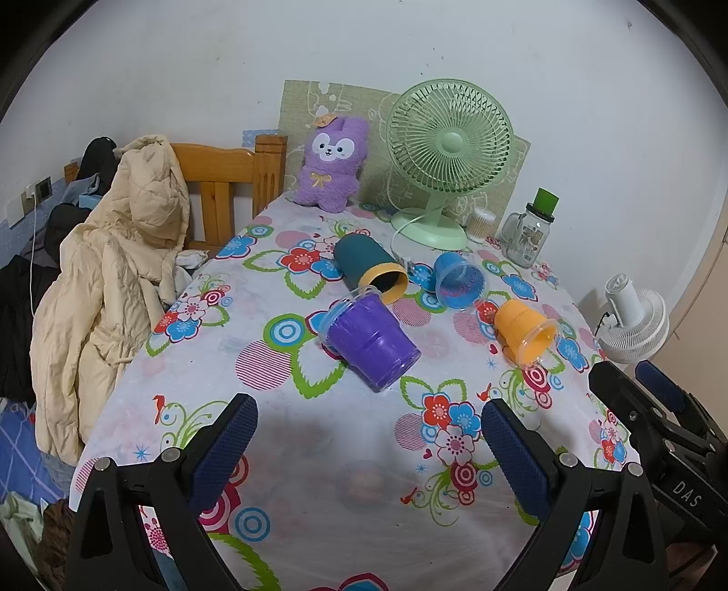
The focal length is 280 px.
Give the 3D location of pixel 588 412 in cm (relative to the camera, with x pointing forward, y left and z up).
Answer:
(28.5, -31.1, -13.4)

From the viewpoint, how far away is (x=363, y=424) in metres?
0.238

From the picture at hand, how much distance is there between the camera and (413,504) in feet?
0.615

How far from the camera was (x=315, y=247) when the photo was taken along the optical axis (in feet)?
1.465

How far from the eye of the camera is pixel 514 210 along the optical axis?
62.3cm

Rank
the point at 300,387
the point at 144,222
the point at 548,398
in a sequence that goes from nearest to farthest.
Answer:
the point at 300,387 < the point at 548,398 < the point at 144,222

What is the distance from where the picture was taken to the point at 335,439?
22.1 centimetres

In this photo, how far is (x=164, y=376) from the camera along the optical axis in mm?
220

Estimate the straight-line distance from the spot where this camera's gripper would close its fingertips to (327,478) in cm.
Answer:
11.7

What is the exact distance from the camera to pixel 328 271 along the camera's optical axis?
0.402m

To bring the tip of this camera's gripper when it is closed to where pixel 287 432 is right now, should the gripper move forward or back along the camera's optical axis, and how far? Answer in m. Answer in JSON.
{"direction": "forward", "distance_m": 0.086}

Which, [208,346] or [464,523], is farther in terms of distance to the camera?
[208,346]

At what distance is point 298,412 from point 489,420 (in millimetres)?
177

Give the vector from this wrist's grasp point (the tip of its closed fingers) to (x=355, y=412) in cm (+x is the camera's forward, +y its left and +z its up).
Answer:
(11.6, 1.0, -5.2)

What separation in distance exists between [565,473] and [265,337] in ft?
0.941

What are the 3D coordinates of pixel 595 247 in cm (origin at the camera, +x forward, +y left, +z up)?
(64.3, -72.0, 22.2)

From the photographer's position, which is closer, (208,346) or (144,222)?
(208,346)

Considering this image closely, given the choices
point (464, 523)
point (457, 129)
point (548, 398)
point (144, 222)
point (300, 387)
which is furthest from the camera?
point (144, 222)

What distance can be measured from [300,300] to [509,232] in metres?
0.528

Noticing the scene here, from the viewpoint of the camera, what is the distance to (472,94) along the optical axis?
314 mm

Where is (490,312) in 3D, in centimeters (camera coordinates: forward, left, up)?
(40.7, -19.2, 0.8)

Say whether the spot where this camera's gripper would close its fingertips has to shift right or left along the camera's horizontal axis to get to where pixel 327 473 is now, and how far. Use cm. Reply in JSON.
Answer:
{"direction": "left", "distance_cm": 3.1}

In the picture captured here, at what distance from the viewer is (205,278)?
336mm

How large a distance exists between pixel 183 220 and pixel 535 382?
86.3 centimetres

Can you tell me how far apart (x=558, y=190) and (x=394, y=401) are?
70.8 centimetres

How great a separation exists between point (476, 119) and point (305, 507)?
0.535 meters

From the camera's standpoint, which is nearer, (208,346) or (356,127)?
(208,346)
